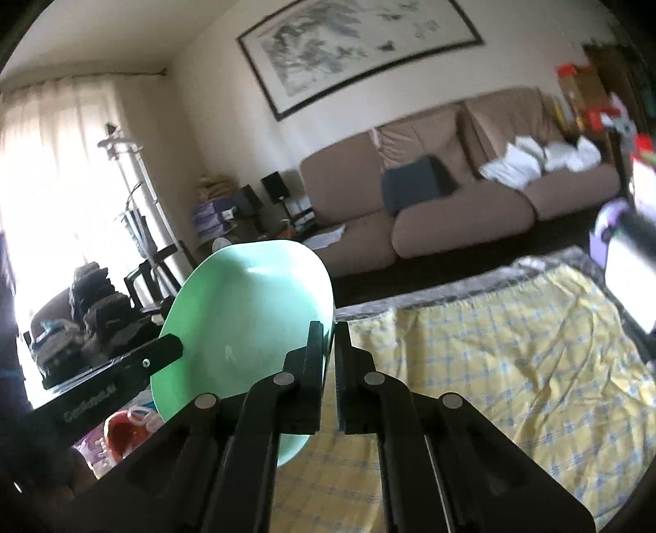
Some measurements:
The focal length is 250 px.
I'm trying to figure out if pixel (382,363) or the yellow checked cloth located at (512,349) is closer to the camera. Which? The yellow checked cloth located at (512,349).
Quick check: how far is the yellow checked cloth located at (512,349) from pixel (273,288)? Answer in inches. My estimate is 14.5 in.
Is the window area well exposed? No, the window is overexposed by bright light coming through the curtain.
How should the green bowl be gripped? Pinch it by the rim.
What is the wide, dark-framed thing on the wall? It is a framed picture.
